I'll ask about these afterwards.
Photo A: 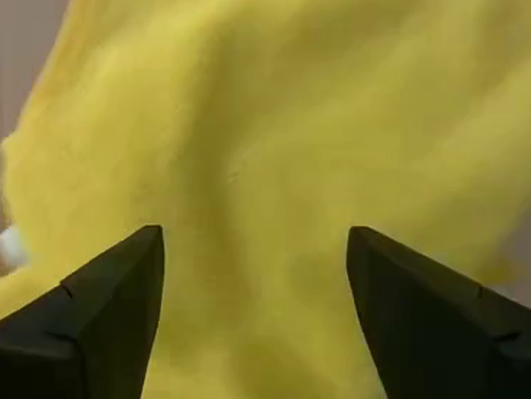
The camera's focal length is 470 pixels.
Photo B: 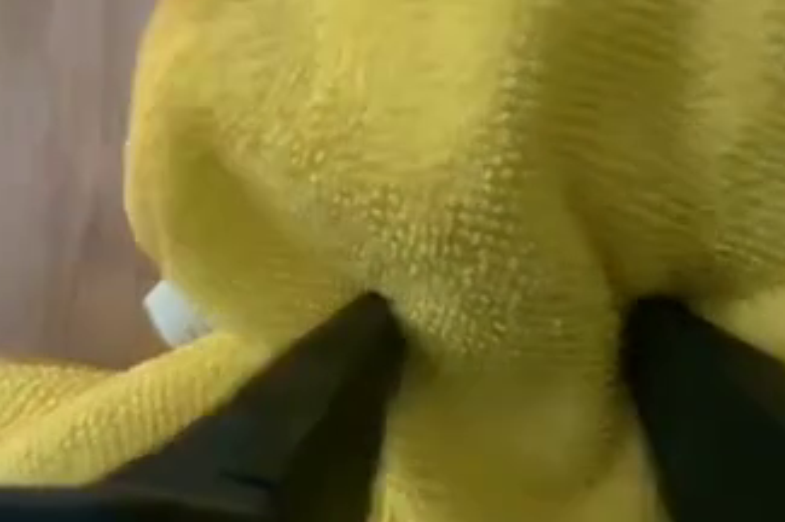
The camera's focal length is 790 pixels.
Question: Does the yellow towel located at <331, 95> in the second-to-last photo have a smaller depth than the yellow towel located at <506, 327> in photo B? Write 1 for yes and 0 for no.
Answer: 0

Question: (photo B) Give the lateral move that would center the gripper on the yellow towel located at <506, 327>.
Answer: 3 mm left

